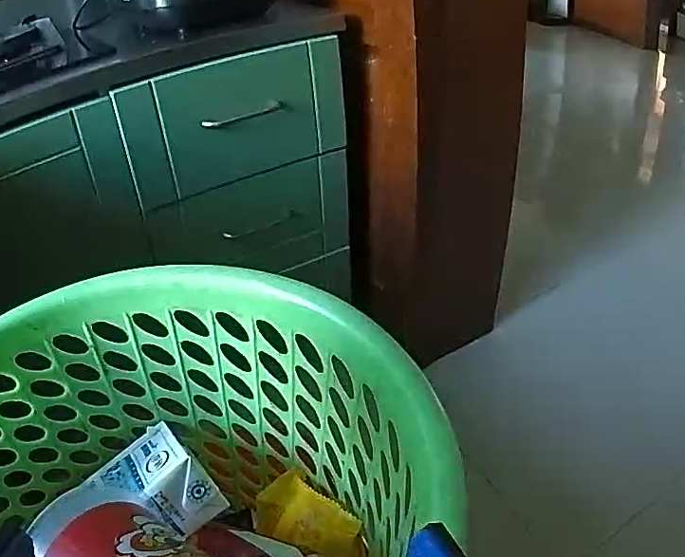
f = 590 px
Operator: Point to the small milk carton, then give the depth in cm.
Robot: (167, 479), 28 cm
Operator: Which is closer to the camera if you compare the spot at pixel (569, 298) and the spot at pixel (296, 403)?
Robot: The spot at pixel (296, 403).
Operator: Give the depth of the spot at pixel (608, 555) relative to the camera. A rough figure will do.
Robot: 92 cm.
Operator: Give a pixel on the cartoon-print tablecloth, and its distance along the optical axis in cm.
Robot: Not in the image.
